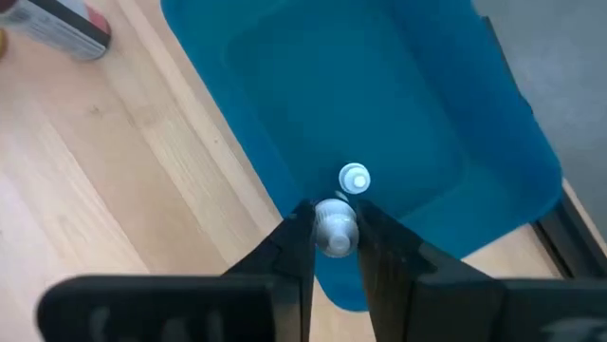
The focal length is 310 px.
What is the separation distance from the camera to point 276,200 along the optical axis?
8.01 inches

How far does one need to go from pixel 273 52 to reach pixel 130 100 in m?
0.10

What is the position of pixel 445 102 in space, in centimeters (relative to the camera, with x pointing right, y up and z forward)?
(9.3, 4.6, 19.9)

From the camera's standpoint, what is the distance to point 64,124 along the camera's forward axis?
0.670 feet

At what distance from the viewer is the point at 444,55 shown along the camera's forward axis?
18.3cm

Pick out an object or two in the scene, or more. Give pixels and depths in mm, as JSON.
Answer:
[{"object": "tray", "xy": [408, 115], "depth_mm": 203}]

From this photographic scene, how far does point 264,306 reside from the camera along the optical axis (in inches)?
1.45

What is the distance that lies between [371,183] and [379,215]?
0.12 meters

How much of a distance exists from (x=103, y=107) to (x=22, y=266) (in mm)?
124

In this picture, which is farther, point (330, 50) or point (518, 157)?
point (330, 50)

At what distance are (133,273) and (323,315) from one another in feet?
0.44

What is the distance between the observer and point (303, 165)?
0.673 feet

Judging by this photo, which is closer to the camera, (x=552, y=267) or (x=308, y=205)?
(x=308, y=205)

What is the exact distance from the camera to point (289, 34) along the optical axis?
20.1 centimetres

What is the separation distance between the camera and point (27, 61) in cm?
20.2

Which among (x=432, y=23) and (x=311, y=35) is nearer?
(x=432, y=23)

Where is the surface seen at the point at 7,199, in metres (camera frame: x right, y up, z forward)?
(-0.202, -0.018, 0.207)

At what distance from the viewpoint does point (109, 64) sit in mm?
202
